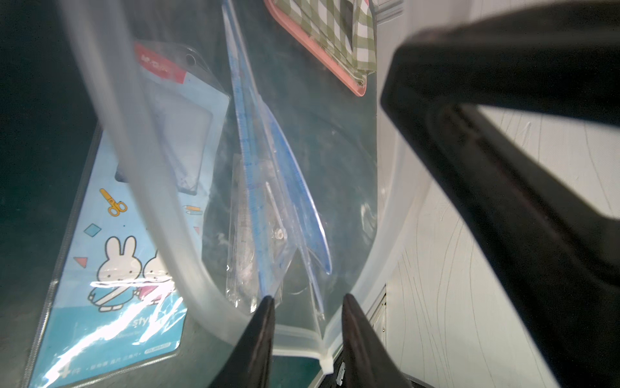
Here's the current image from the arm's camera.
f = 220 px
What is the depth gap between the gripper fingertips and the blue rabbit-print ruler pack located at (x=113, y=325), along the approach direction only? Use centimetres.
~3.0 centimetres.

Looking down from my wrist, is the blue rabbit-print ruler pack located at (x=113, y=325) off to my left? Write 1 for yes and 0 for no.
1

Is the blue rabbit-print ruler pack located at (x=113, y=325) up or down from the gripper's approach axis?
Down.

